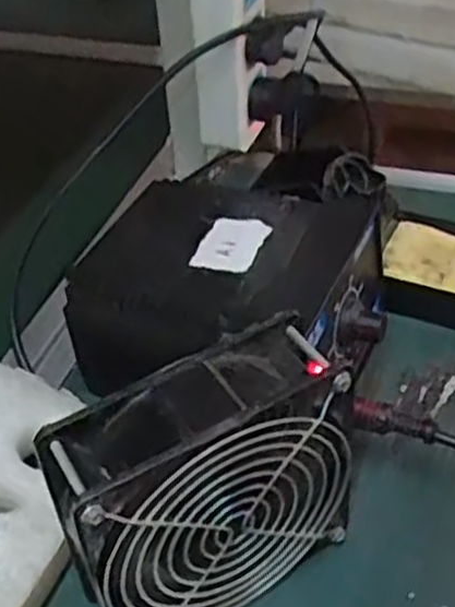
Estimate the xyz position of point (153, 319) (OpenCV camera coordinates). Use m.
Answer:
(-0.038, 0.008, 0.415)

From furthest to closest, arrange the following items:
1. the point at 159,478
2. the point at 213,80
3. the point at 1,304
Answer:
1. the point at 1,304
2. the point at 213,80
3. the point at 159,478

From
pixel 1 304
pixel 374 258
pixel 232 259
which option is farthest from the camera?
pixel 1 304

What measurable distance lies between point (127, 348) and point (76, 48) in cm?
50.2

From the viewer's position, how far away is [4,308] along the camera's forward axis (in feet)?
2.47

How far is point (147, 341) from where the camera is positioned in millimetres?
424

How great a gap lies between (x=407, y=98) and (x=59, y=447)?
0.55 m

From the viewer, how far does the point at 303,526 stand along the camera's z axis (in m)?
0.36

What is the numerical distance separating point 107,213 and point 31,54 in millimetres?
243

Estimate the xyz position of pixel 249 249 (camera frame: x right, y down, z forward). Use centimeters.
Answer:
(1.1, -2.7, 41.4)

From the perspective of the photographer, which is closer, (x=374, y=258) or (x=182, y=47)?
(x=374, y=258)

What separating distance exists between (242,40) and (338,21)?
222mm

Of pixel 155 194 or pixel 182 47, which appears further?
pixel 182 47

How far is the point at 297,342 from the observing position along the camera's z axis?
333 mm

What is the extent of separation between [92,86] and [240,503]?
59.1cm

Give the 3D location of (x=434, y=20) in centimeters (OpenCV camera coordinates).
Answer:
(17.0, -23.2, 66.6)

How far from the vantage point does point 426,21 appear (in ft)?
2.20

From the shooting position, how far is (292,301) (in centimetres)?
40.0

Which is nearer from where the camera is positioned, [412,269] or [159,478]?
[159,478]

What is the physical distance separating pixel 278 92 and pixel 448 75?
157 millimetres

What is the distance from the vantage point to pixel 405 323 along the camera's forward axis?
480mm

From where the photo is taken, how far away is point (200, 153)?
602mm

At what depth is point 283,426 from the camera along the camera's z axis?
308mm
